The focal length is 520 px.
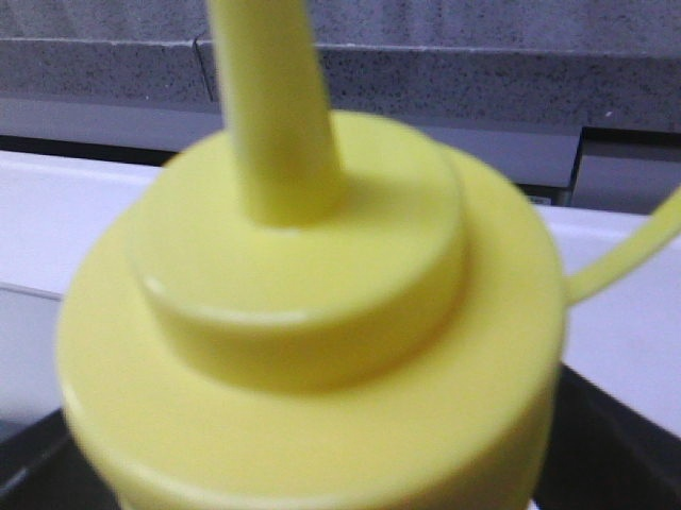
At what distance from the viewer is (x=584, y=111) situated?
0.880ft

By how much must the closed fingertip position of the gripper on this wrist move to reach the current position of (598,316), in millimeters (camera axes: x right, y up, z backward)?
(123, -3, -138)

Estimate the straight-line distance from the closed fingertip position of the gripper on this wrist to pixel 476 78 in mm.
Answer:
209

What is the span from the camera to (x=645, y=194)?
0.309m

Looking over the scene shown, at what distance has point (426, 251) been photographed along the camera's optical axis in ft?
0.162

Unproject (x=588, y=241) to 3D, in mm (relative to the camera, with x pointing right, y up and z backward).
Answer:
(139, 1, -292)

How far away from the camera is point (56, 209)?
37.1cm

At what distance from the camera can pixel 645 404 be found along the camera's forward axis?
0.717ft

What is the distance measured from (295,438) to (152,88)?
338 millimetres

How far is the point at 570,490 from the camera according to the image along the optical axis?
0.297ft

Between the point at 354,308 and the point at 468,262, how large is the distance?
0.74 inches

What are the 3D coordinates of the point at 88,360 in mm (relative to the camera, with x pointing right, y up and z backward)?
(-26, -12, -55)

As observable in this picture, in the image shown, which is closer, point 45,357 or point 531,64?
point 45,357

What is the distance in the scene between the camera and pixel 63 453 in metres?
0.075

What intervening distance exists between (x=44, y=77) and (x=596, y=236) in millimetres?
372

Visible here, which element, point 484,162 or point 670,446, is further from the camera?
point 484,162

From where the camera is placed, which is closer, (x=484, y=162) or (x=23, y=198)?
(x=484, y=162)

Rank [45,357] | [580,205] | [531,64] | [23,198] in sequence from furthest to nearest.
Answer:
[23,198], [580,205], [531,64], [45,357]

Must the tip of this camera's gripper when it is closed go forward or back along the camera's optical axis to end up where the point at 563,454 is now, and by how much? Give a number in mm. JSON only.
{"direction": "back", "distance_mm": 24}

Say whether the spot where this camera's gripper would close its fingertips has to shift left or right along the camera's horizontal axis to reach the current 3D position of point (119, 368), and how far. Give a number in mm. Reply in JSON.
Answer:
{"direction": "left", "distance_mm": 25}

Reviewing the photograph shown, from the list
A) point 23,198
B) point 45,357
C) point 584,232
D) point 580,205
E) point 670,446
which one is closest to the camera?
point 670,446

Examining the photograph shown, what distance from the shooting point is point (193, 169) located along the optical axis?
63mm

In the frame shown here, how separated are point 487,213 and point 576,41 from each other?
0.785 feet

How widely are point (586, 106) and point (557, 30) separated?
4.4 centimetres

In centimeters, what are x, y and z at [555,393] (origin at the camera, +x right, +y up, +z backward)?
(3.8, -2.7, -9.3)

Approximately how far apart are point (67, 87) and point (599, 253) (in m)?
0.356

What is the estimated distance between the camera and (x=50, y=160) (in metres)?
0.422
